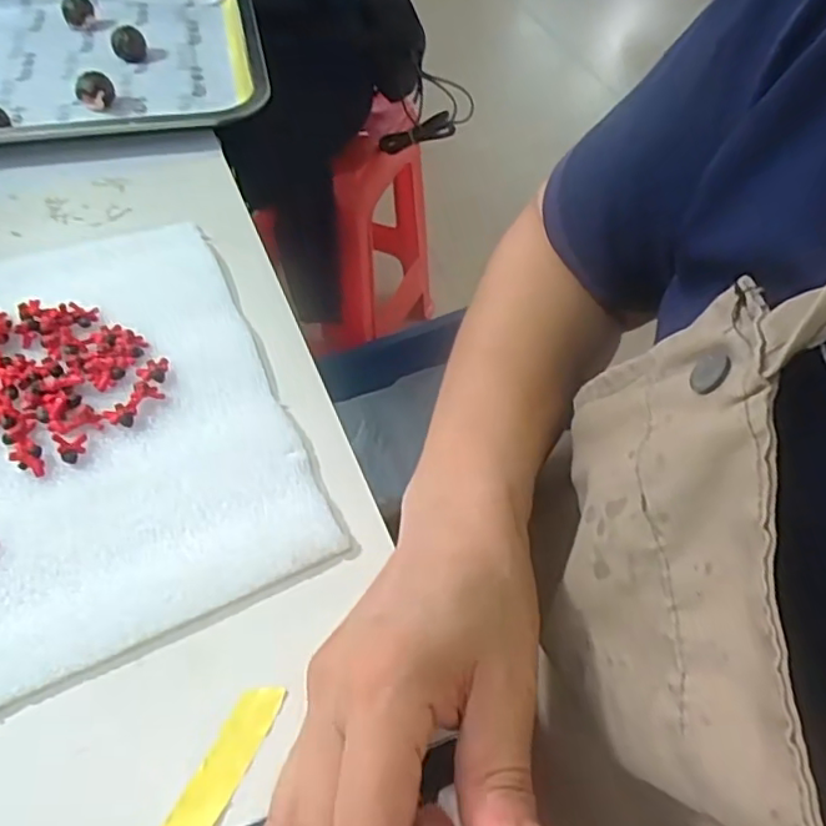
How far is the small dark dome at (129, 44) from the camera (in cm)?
54.6
